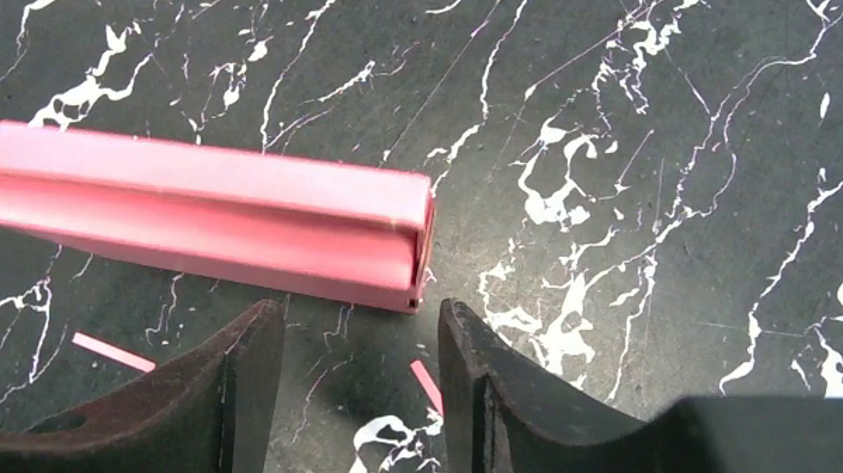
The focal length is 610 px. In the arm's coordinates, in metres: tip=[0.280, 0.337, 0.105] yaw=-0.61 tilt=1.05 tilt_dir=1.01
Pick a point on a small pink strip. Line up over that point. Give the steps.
Small pink strip: at (87, 341)
Spot straight below the gripper: (384, 326)
Gap right in the image: about -0.117 m
Gap up in the image: about -0.005 m
Image right, in the arm's axes = (cos(yaw), sin(yaw)) = (cos(-0.61), sin(-0.61)) = (0.820, -0.573)
Image up, in the arm's axes = (-sin(yaw), cos(yaw)) = (0.573, 0.820)
Move = gap right * image right + gap up * image up = -0.117 * (0.820, -0.573) + (-0.005) * (0.573, 0.820) = (-0.099, 0.063) m
Goal = tip + move = (0.280, 0.337) + (-0.099, 0.063) = (0.181, 0.400) m
Distance to move = sqrt((-0.099)^2 + 0.063^2) = 0.117 m
Lined up already (within 0.02 m)? 0.117 >= 0.02, so no
